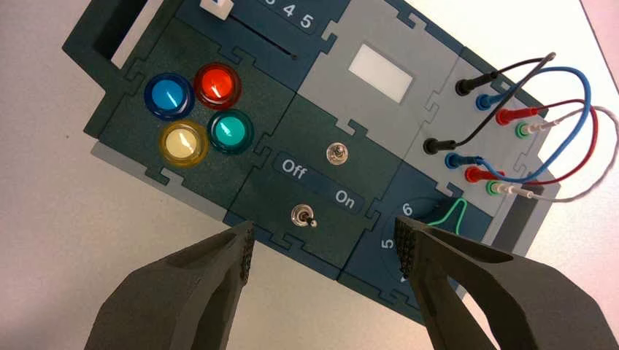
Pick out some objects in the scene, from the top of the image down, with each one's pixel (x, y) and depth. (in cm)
1. black cable: [463, 87]; 24.8 cm
2. blue cable: [484, 102]; 25.3 cm
3. red cable: [504, 117]; 25.6 cm
4. white cable: [532, 128]; 25.8 cm
5. black cable: [431, 146]; 24.6 cm
6. white cable: [497, 187]; 25.5 cm

